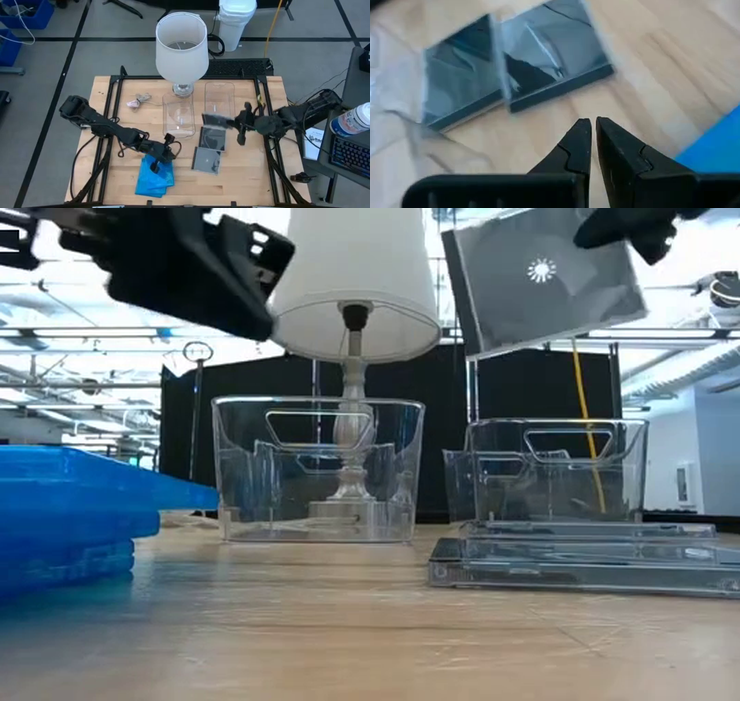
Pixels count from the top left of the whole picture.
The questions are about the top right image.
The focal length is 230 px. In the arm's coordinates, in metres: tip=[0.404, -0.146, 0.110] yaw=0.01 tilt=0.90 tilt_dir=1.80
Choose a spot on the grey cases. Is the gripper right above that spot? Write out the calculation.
Grey cases: pixel (553, 59)
Spot straight below the gripper: (615, 165)
Offset right in the picture ≈ -0.059 m
Offset up in the picture ≈ 0.121 m
Picture right, in the arm's axes = (cos(yaw), sin(yaw)) = (cos(0.01), sin(0.01)) = (1.000, 0.010)
Picture up, in the arm's axes = (-sin(yaw), cos(yaw)) = (-0.010, 1.000)
Move = offset right × picture right + offset up × picture up = -0.059 × (1.000, 0.010) + 0.121 × (-0.010, 1.000) = (-0.060, 0.120) m
New position = tip + move = (0.404, -0.146) + (-0.060, 0.120) = (0.344, -0.026) m
Length of the move = √((-0.060)² + 0.120²) = 0.134 m
Lined up (within 0.02 m)? 0.134 ≥ 0.02, so no
